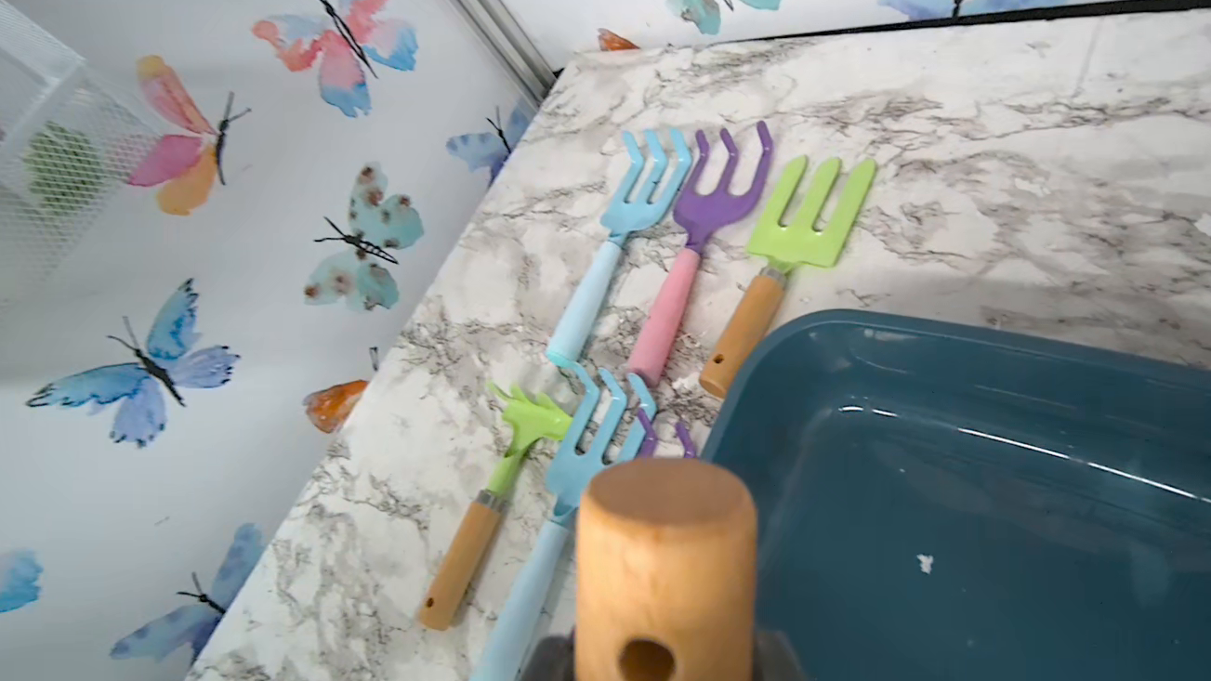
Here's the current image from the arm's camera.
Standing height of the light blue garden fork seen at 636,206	0.7 inches
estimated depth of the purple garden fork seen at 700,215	19.2 inches
